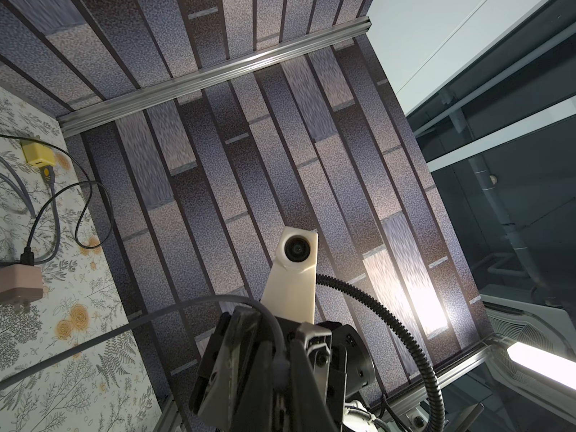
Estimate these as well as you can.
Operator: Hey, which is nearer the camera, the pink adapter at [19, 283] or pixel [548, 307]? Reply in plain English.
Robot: Closer: the pink adapter at [19, 283]
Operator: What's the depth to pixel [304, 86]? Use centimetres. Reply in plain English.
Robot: It's about 75.7 centimeters away.
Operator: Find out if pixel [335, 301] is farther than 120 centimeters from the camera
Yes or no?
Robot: No.
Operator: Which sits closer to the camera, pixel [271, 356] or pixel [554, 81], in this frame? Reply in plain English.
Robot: It looks like pixel [271, 356] is nearer.
